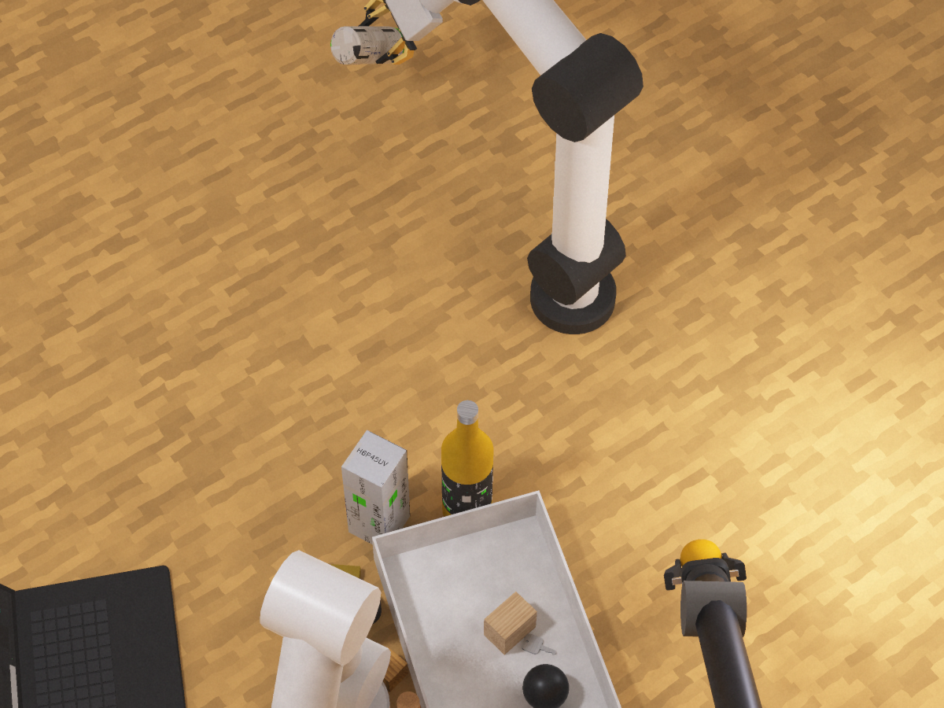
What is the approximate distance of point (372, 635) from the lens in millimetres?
2694

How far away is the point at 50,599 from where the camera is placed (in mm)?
2709

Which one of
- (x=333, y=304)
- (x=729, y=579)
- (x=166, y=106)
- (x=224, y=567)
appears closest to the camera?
(x=729, y=579)

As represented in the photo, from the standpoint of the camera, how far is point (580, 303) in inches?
116.15

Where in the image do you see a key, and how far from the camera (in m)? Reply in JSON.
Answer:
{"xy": [535, 645], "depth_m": 2.679}

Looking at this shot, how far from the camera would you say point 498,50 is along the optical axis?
330.1 centimetres

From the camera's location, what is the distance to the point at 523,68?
10.760 feet

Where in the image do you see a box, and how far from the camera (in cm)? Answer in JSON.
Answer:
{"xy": [376, 487], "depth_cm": 259.9}

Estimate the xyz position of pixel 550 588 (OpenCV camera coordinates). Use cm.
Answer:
(11.7, 35.1, 273.2)

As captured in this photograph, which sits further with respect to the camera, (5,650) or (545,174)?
(545,174)

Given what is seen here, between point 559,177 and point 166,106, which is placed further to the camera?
point 166,106

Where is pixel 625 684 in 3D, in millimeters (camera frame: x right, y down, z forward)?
(223, 480, 2654)

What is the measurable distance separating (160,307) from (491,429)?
0.587m

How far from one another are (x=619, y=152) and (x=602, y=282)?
304 millimetres

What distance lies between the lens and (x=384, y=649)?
8.077 feet

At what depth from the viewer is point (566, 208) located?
2.749 m

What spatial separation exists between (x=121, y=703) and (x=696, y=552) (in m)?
0.854

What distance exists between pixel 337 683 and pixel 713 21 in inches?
62.29

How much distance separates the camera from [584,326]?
116.30 inches
